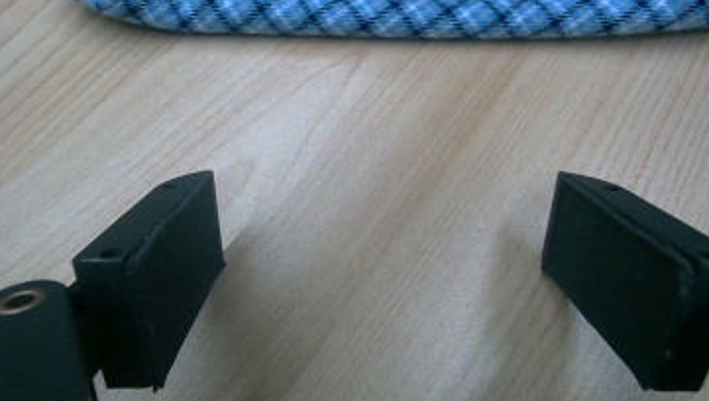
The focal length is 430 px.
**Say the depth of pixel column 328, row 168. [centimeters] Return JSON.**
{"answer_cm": 12}

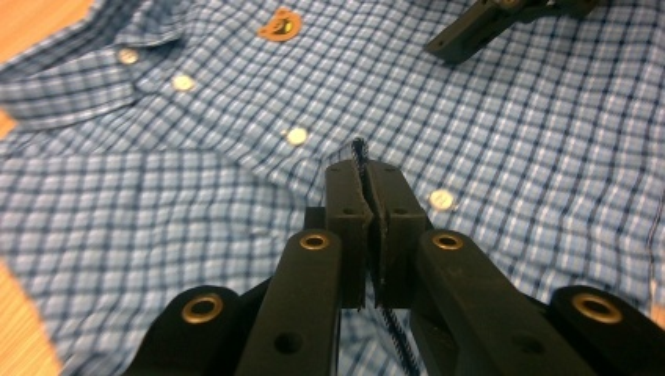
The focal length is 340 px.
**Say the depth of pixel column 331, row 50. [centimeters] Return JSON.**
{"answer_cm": 21}

